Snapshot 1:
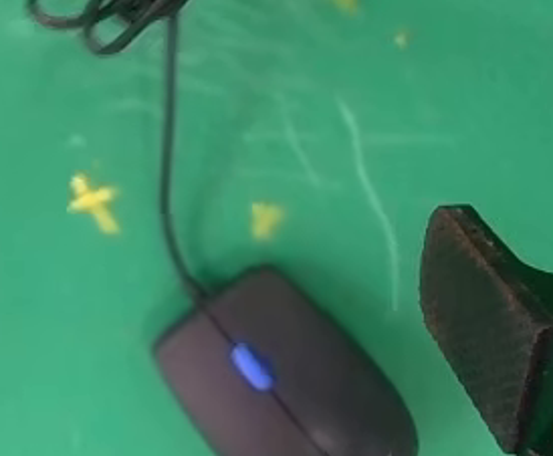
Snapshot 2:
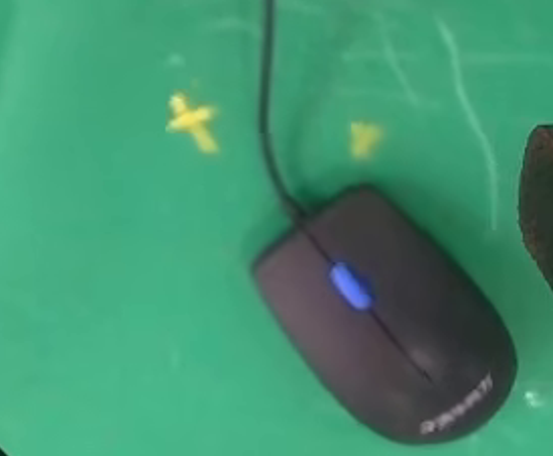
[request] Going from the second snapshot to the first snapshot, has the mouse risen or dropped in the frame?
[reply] dropped
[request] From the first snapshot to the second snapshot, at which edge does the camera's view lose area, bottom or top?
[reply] top
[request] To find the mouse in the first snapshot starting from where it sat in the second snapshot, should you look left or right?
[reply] left
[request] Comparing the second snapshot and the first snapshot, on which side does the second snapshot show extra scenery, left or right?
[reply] left
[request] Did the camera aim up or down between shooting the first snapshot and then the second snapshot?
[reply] down
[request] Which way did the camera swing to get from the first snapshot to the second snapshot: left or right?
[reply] left
